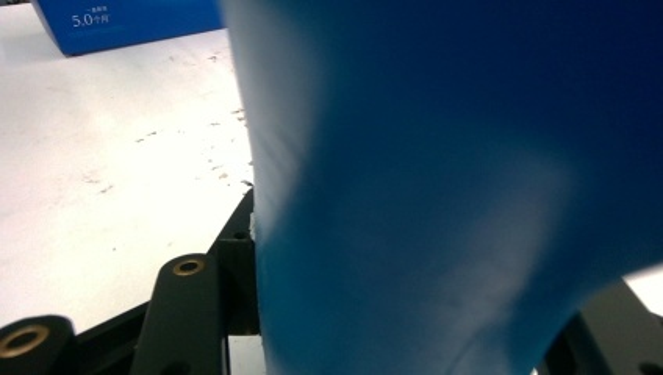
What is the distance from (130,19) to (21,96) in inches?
5.27

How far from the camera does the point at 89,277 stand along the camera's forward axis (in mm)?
160

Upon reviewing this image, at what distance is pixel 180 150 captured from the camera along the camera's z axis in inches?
9.26

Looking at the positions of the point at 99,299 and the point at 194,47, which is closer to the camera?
the point at 99,299

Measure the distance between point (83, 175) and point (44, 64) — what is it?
201 millimetres

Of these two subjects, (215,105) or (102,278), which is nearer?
(102,278)

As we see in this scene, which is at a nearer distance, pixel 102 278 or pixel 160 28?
pixel 102 278

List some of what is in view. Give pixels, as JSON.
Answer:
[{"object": "blue wall", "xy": [471, 194]}]

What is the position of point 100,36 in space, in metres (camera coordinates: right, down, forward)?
(-0.236, -0.154, 0.345)

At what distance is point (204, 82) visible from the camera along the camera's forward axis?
1.030 feet

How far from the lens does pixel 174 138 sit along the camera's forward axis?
0.245 m

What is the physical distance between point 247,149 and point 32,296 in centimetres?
13.9

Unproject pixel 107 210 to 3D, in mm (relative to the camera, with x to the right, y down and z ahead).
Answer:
(-127, 13, 192)

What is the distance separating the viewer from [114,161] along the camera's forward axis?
22.4cm

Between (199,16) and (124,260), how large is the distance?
33.4 centimetres

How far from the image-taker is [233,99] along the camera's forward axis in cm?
29.2

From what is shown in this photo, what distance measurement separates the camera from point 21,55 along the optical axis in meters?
0.342

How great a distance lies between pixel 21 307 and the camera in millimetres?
148
